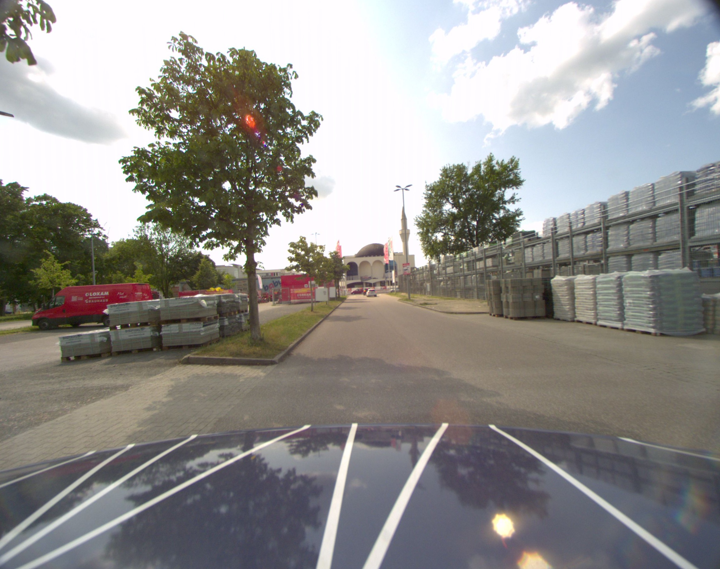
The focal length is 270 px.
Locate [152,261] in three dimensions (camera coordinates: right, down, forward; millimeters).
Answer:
(-42380, -4655, 54014)

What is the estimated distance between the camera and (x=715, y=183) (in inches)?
318

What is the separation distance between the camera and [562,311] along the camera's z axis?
982cm

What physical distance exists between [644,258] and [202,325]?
49.6ft

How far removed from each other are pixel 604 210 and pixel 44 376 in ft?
62.8

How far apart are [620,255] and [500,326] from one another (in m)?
5.76

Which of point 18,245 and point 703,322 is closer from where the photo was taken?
point 703,322

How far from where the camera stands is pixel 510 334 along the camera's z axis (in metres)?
8.68

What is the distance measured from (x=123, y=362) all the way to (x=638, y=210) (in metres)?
17.4

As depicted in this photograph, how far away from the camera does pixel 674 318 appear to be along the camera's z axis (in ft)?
22.1

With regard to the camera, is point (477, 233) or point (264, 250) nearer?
point (264, 250)

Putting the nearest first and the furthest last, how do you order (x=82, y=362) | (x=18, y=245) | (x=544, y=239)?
(x=82, y=362), (x=544, y=239), (x=18, y=245)

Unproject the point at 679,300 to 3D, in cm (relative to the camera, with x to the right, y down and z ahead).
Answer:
(789, 41, 676)

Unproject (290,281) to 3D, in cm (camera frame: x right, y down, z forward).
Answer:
(-934, -42, 3564)

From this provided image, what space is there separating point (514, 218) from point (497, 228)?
2.82 m

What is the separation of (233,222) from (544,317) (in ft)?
37.0

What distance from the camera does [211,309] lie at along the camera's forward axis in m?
7.63

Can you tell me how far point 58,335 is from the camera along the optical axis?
45.4ft

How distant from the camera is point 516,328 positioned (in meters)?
9.56

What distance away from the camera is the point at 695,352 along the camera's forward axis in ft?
18.8

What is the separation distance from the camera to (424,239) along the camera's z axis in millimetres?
47237

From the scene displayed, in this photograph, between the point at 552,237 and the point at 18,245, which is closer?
the point at 552,237

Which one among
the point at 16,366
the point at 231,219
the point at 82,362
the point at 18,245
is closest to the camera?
the point at 231,219
